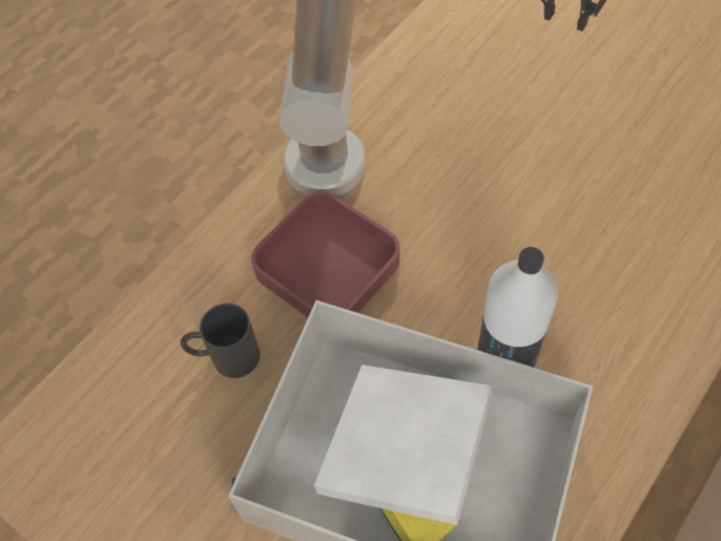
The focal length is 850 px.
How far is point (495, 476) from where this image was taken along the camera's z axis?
1196mm

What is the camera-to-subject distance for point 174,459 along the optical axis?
1.229m

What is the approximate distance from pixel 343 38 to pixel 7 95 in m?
1.666

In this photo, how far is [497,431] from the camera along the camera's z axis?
1.229 metres

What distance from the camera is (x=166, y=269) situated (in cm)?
139.6

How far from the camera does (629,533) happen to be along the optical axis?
5.853 feet

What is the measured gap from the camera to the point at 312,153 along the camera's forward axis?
139.9 cm

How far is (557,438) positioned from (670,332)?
0.255m

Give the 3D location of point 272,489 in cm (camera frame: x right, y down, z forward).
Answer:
(-12.4, 30.8, 119.9)

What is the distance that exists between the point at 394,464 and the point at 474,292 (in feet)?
1.232

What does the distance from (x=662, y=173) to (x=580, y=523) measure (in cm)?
63.1

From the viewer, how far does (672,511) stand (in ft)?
5.918

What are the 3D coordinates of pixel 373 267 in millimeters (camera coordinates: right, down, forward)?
(21, -5, 1379)

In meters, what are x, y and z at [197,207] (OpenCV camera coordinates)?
(-0.436, -0.168, 2.257)

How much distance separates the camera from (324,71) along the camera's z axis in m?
1.231

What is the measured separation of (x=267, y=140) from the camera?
2366 mm

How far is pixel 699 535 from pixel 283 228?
0.916m

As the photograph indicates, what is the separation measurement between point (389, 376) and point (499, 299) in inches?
7.93
